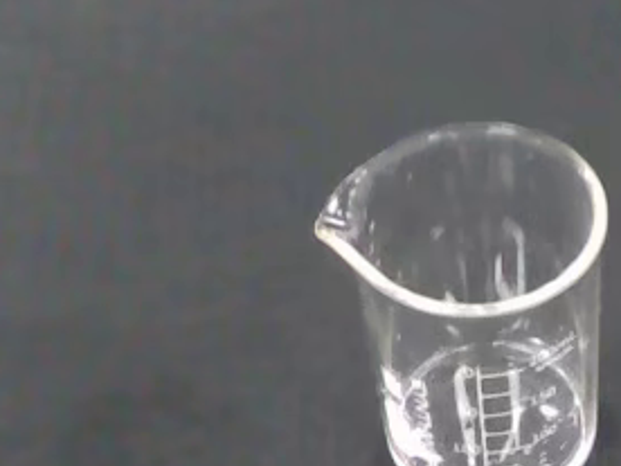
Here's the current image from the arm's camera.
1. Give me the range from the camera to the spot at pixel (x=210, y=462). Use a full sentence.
The spot at pixel (x=210, y=462) sits 424 mm from the camera.
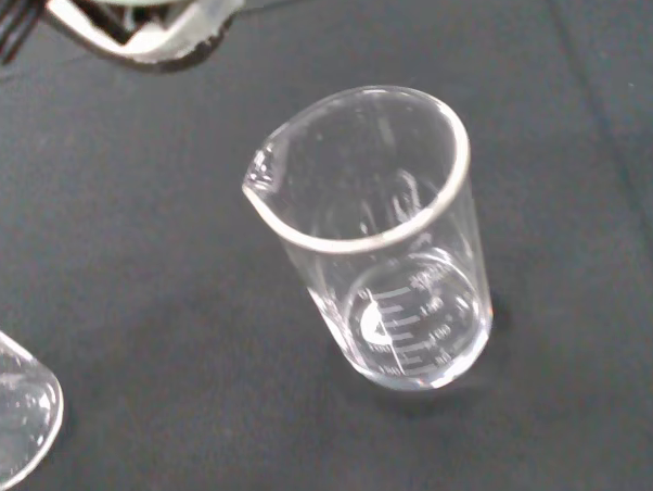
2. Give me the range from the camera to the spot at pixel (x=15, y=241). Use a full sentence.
The spot at pixel (x=15, y=241) sits 384 mm from the camera.
